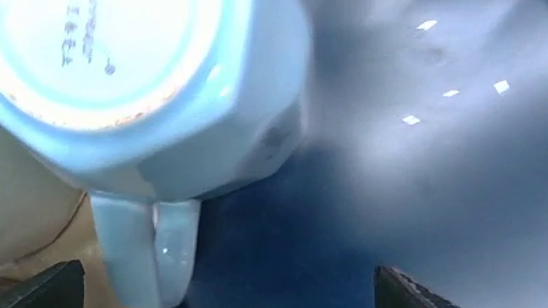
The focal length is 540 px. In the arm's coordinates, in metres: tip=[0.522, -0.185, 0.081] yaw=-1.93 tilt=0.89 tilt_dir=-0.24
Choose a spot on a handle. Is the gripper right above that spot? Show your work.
Handle: at (148, 252)
Where the gripper would land: (254, 258)
Error right in the image ~ -0.018 m
Error up in the image ~ 0.007 m
Image right, in the arm's axes = (cos(yaw), sin(yaw)) = (cos(-1.93), sin(-1.93)) = (-0.352, -0.936)
Image up, in the arm's axes = (-sin(yaw), cos(yaw)) = (0.936, -0.352)
Move = error right * image right + error up * image up = -0.018 * (-0.352, -0.936) + 0.007 * (0.936, -0.352) = (0.013, 0.014) m
Target = tip + move = (0.522, -0.185) + (0.013, 0.014) = (0.535, -0.171) m
Length of the move = sqrt(0.013**2 + 0.014**2) = 0.019 m
Lined up (within 0.02 m)? 0.019 < 0.02, so yes
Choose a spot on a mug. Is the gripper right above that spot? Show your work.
Mug: at (132, 32)
Where the gripper would land: (254, 258)
Error right in the image ~ -0.006 m
Error up in the image ~ 0.050 m
Image right, in the arm's axes = (cos(yaw), sin(yaw)) = (cos(-1.93), sin(-1.93)) = (-0.352, -0.936)
Image up, in the arm's axes = (-sin(yaw), cos(yaw)) = (0.936, -0.352)
Move = error right * image right + error up * image up = -0.006 * (-0.352, -0.936) + 0.050 * (0.936, -0.352) = (0.049, -0.012) m
Target = tip + move = (0.522, -0.185) + (0.049, -0.012) = (0.571, -0.197) m
Length of the move = sqrt(0.049**2 + (-0.012)**2) = 0.050 m
Lined up (within 0.02 m)? 0.050 >= 0.02, so no
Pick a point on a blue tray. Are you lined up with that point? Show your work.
Blue tray: at (493, 153)
Where the gripper would land: (254, 258)
Error right in the image ~ 0.087 m
Error up in the image ~ 0.039 m
Image right, in the arm's axes = (cos(yaw), sin(yaw)) = (cos(-1.93), sin(-1.93)) = (-0.352, -0.936)
Image up, in the arm's axes = (-sin(yaw), cos(yaw)) = (0.936, -0.352)
Move = error right * image right + error up * image up = 0.087 * (-0.352, -0.936) + 0.039 * (0.936, -0.352) = (0.006, -0.095) m
Target = tip + move = (0.522, -0.185) + (0.006, -0.095) = (0.528, -0.280) m
Length of the move = sqrt(0.006**2 + (-0.095)**2) = 0.095 m
Lined up (within 0.02 m)? 0.095 >= 0.02, so no
